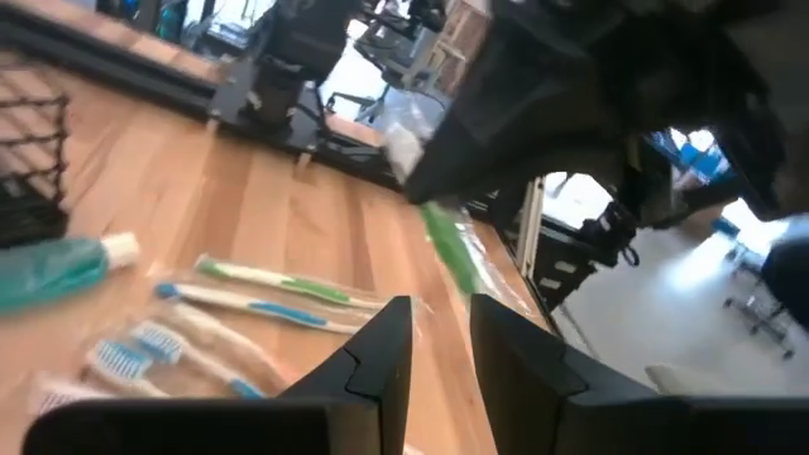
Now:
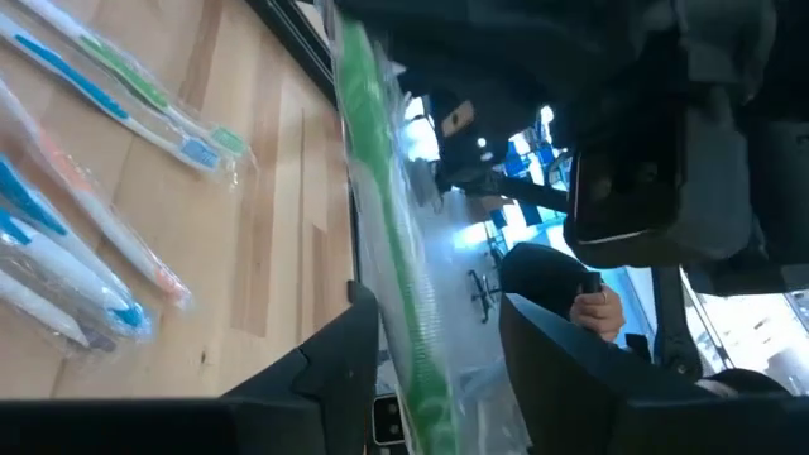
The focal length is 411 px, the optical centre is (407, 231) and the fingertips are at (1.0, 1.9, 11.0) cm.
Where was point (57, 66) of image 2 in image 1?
[274, 310]
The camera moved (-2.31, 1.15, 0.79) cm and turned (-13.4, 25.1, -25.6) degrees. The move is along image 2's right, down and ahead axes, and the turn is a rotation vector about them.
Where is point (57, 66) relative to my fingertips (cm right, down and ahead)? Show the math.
In image 1: (274, 310)
Lens distortion: small, but the parallax is too slight for a reliable depth
Depth ≈ 22.1 cm
Right of the camera ≈ -19.1 cm
Down from the camera ≈ -9.0 cm
Offset = (right, down, depth) − fingertips = (-19.1, -9.0, 22.1) − (1.0, 1.9, 11.0) = (-20.1, -10.9, 11.1) cm
Between the fingers? no
